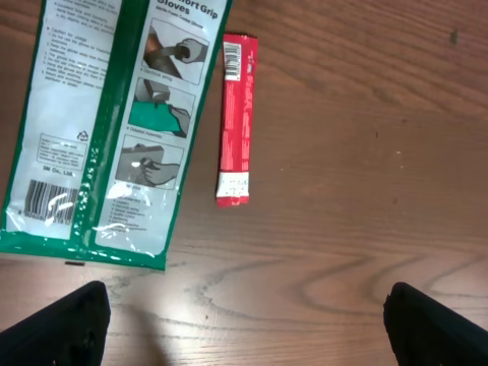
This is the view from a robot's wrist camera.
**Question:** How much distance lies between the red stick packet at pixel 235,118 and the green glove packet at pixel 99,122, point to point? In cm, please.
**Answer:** I get 11.5 centimeters.

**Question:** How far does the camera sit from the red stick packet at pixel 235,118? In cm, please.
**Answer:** The camera is 30.2 centimeters from the red stick packet at pixel 235,118.

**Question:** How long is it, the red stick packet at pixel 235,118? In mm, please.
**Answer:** Probably 158 millimeters.

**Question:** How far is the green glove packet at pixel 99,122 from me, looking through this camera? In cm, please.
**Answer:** The depth is 26.3 centimeters.

